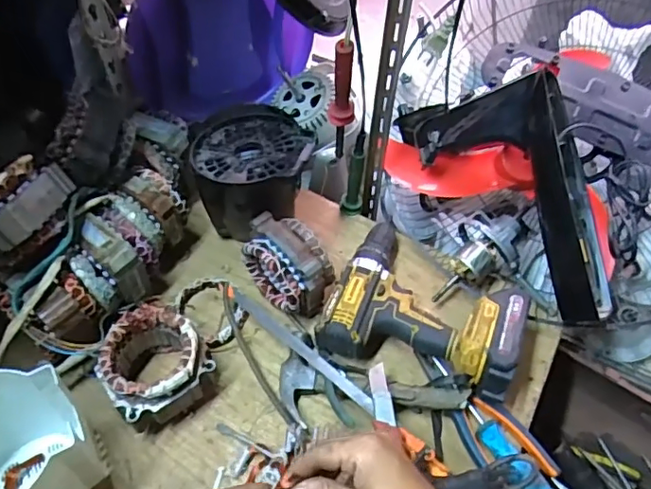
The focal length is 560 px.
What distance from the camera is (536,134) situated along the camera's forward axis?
61.9 centimetres

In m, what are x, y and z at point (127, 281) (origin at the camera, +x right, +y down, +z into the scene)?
(-0.223, 0.042, 0.629)

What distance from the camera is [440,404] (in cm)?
59.8

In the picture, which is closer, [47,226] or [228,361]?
[47,226]

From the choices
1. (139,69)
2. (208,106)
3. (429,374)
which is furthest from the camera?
(208,106)

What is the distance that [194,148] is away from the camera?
644mm

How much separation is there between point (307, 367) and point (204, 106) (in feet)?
1.395

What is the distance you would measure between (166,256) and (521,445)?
1.550 ft

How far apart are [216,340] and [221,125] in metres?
0.256

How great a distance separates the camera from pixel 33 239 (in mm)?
564

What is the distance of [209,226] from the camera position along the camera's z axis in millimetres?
755

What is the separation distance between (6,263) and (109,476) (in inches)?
9.47

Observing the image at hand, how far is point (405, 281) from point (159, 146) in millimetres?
352

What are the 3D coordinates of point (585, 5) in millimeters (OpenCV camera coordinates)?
(371, -341, 799)

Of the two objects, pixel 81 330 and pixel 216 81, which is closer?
pixel 81 330

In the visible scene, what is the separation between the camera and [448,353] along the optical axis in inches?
23.57

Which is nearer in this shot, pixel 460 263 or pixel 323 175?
pixel 460 263

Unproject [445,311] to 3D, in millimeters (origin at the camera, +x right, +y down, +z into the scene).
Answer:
(148, 83, 692)

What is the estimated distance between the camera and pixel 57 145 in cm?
59.9

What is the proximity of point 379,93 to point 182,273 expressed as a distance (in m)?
0.331

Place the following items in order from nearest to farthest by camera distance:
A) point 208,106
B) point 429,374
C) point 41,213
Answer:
point 41,213 < point 429,374 < point 208,106

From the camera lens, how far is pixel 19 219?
21.42 inches

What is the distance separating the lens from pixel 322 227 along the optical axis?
754 millimetres
